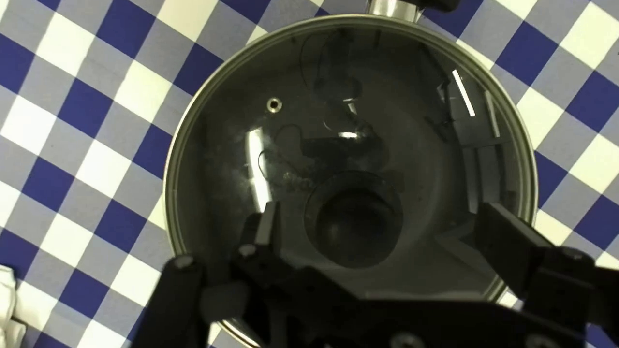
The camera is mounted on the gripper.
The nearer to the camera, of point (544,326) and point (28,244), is point (544,326).
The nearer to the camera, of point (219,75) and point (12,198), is point (219,75).
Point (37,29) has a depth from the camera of 12.7 inches.
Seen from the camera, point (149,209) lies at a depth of 13.9 inches.
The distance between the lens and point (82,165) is 13.6 inches.
